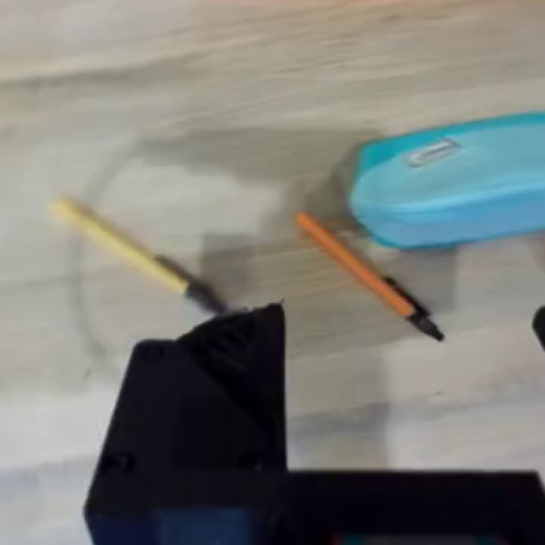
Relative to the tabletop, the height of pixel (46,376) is 0.0 cm.
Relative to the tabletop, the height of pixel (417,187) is 7.4 cm.
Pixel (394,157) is 3.8 cm above the tabletop.
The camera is 41.0 cm above the tabletop.
